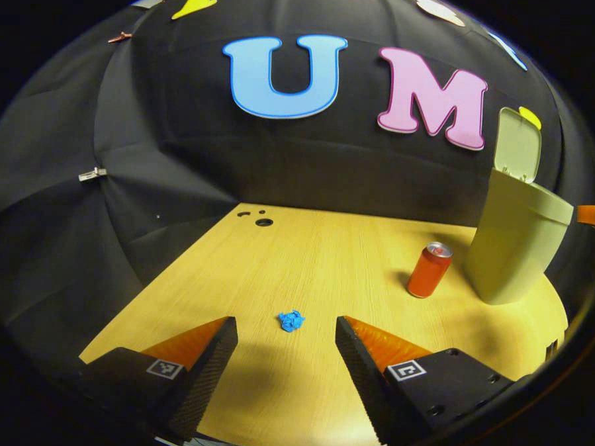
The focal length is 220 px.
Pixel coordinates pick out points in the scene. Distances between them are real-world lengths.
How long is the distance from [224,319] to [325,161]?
54.1 cm

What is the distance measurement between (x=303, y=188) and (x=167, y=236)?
51.8 cm

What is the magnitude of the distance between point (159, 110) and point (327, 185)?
0.63 meters

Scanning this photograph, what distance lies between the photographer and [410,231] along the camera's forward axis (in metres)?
0.62

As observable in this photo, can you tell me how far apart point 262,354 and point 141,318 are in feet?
0.75

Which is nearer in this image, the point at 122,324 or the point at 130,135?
the point at 122,324

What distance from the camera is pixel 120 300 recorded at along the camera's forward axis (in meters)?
0.53

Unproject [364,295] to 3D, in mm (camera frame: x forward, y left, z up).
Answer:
(373, -131, -157)

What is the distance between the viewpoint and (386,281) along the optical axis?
1.345 ft

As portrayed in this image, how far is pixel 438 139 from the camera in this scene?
0.45 metres

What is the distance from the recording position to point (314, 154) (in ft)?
1.87

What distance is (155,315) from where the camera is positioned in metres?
0.28

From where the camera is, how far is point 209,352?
0.09 m

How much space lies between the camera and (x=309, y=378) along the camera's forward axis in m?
0.21

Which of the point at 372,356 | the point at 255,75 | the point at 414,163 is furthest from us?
the point at 414,163

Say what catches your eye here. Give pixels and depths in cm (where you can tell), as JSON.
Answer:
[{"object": "crumpled paper", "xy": [292, 321], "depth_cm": 30.1}, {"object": "pop can", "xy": [428, 269], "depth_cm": 32.3}, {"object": "desktop", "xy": [258, 273], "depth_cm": 42.2}, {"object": "bin", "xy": [517, 247]}]

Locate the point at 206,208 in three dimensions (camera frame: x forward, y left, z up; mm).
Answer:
(704, 325, 62)

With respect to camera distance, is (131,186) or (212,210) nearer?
(131,186)
